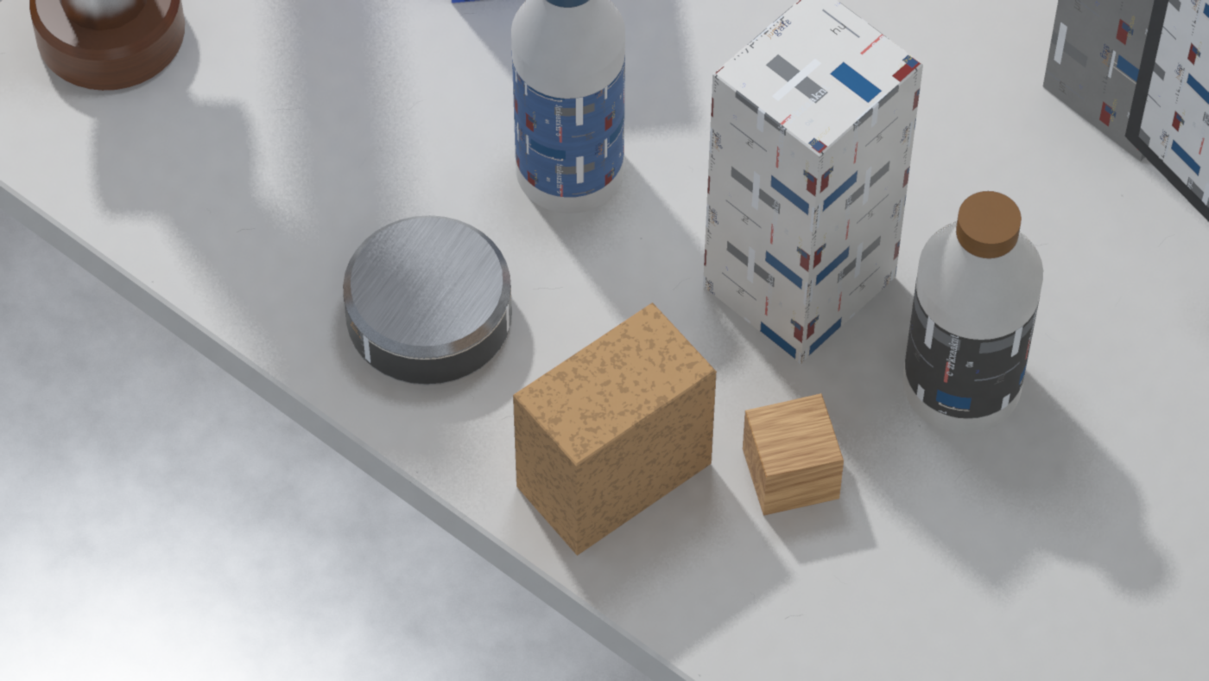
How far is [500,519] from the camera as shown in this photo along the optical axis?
1805mm

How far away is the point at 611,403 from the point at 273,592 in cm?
104.9

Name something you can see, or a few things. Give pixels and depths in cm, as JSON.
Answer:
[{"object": "box", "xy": [808, 173], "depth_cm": 171.1}, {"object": "bottle", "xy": [972, 317], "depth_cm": 174.1}]

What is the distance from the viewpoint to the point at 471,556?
275.6cm

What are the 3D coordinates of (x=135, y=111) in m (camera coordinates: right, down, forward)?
(-0.250, -0.121, 1.934)

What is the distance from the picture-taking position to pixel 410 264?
1.842 meters

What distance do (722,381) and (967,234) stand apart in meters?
0.188

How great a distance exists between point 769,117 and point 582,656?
1068 millimetres

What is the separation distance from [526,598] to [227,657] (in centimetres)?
22.8

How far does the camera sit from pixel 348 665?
2.709 meters

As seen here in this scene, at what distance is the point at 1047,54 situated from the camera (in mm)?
1955

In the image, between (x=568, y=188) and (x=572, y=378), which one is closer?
(x=572, y=378)

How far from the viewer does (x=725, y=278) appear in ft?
6.073

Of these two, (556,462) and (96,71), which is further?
(96,71)

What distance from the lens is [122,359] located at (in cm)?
284.7

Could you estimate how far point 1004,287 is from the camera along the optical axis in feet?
5.690

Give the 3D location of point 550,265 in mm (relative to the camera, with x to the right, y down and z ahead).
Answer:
(-28, -39, 1884)
